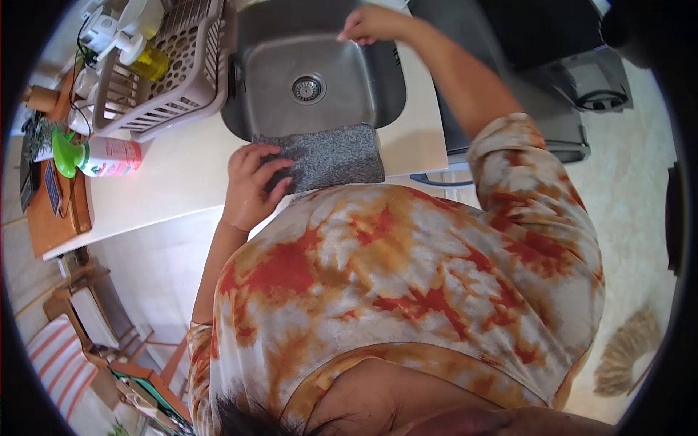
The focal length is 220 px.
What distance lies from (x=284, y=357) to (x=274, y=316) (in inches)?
1.36

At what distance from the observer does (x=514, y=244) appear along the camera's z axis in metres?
0.14

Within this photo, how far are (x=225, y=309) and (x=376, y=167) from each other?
1.107 ft

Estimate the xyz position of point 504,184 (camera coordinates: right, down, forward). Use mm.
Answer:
(164, -35, 181)

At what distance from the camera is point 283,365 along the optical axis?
135mm

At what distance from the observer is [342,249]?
7.37 inches

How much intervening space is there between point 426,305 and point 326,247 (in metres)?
0.10

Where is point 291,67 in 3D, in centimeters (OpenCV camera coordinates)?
(-14.9, -44.0, 53.0)

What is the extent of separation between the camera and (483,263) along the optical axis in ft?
0.46

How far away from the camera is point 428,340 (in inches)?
4.85

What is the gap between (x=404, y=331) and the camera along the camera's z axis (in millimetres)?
133

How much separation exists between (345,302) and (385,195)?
0.335 ft

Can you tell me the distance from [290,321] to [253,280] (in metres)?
0.05

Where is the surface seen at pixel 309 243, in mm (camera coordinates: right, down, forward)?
(-31, 23, 208)

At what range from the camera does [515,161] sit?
0.578 ft

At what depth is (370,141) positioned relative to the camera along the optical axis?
397mm

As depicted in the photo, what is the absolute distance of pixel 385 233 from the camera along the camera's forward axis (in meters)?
0.18
